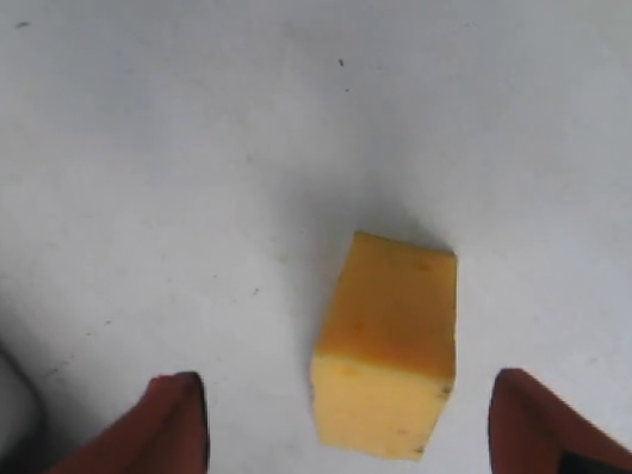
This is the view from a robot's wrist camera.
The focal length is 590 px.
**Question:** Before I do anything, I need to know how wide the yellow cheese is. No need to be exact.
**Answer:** 3 cm.

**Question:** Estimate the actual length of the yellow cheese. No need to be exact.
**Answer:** 6 cm.

